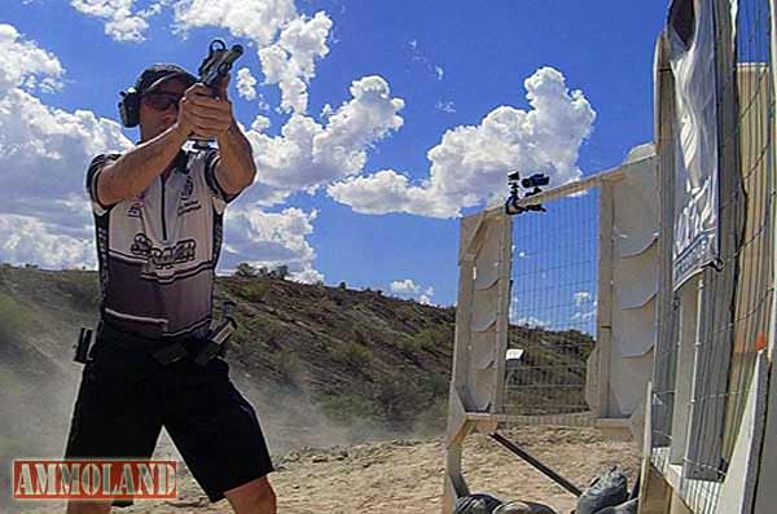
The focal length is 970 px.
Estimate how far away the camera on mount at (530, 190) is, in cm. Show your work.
Edges: (507, 183), (549, 183)
Actual size ≈ 26.5 cm
Size in the image = 549 − 507 = 42 px
Distance = focal length × actual size ÷ size in the image = 970 × 26.5 ÷ 42 = 612.0 cm
